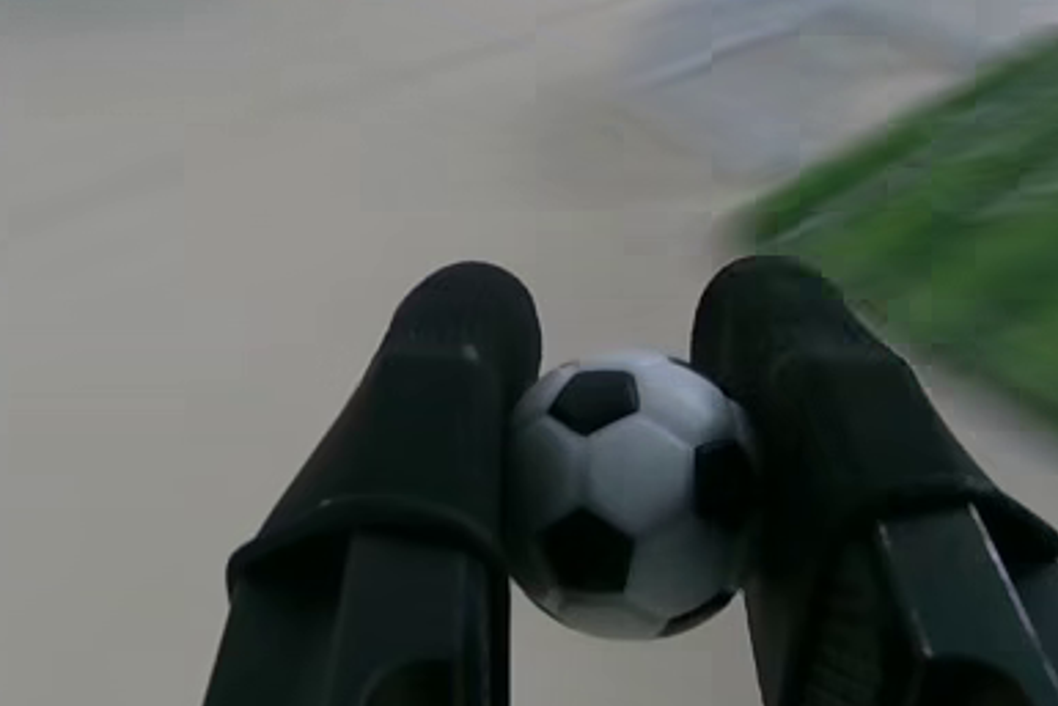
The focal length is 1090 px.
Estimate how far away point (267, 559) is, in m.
0.062
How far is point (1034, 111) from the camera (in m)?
0.326
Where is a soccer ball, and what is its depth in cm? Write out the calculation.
Position in the image: (619, 493)
Opposite edges: (623, 639), (638, 354)
Size in pixels = sqrt((638 - 623)^2 + (639 - 354)^2) = 285 px
Physical size: about 2.1 cm
Depth = focal length * physical size / size in pixels = 1090 * 2.1 / 285 = 8.0 cm
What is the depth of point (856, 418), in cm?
6.9
